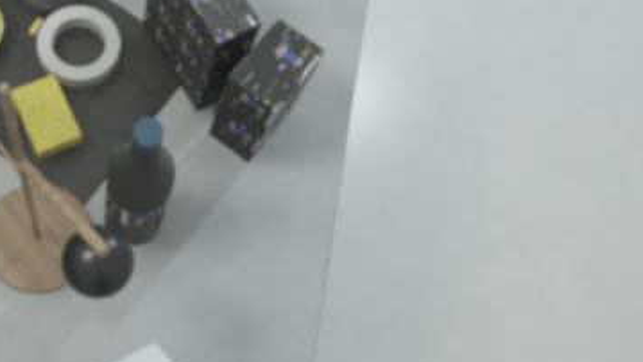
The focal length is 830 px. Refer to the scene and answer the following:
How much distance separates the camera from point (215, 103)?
1.14 m

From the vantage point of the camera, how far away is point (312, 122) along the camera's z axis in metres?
1.17

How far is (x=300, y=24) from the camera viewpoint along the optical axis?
121.7 cm

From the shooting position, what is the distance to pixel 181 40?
1045mm

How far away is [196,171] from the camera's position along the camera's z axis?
3.620 ft

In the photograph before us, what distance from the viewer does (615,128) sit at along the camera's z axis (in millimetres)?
2090

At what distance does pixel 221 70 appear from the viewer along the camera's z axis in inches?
40.80

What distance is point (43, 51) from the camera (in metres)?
1.07

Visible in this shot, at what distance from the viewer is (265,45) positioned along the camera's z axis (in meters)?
0.99
